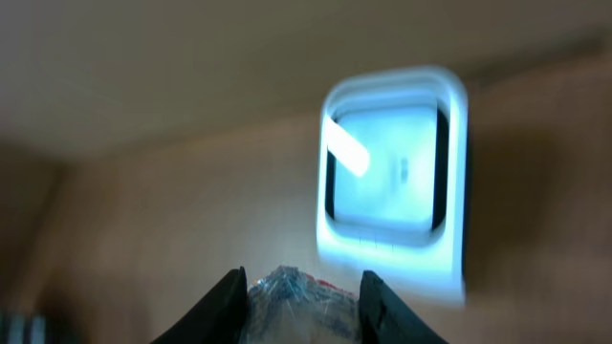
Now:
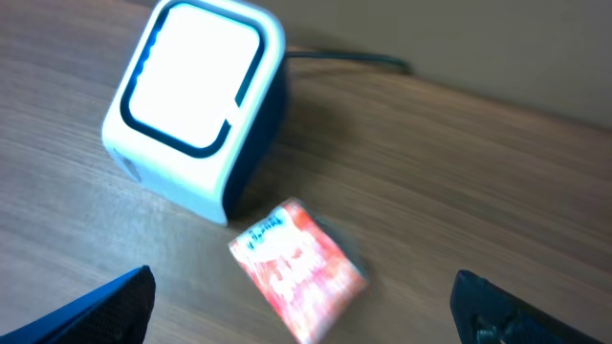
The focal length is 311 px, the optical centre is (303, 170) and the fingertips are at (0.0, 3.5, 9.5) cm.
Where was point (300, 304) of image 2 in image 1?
out of view
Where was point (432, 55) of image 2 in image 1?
out of view
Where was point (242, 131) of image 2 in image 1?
[458, 201]
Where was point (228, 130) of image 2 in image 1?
[443, 204]
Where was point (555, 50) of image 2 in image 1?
out of view
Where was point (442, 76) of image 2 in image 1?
out of view
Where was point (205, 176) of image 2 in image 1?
[439, 259]
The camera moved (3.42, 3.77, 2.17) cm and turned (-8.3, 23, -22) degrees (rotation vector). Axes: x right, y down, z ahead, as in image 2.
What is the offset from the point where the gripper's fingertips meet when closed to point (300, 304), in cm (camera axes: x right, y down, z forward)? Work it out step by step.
Match in image 1: out of view, so can't triangulate
Depth by eye ≈ 18.2 cm
Right of the camera = (x - centre x) * depth / focal length = (300 - 303) * 18.2 / 311 = -0.2 cm
Down from the camera = (y - centre y) * depth / focal length = (304 - 170) * 18.2 / 311 = 7.8 cm
Offset = (right, down, depth) - fingertips = (-0.2, 7.8, 18.2) - (0.0, 3.5, 9.5) = (-0.2, 4.3, 8.7) cm
Between the fingers? no
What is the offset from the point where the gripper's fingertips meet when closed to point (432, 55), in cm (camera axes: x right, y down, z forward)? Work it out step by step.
Match in image 1: out of view, so can't triangulate
Depth by eye ≈ 24.1 cm
Right of the camera = (x - centre x) * depth / focal length = (432 - 303) * 24.1 / 311 = 10.0 cm
Down from the camera = (y - centre y) * depth / focal length = (55 - 170) * 24.1 / 311 = -8.9 cm
Offset = (right, down, depth) - fingertips = (10.0, -8.9, 24.1) - (0.0, 3.5, 9.5) = (10.0, -12.4, 14.6) cm
Between the fingers? no
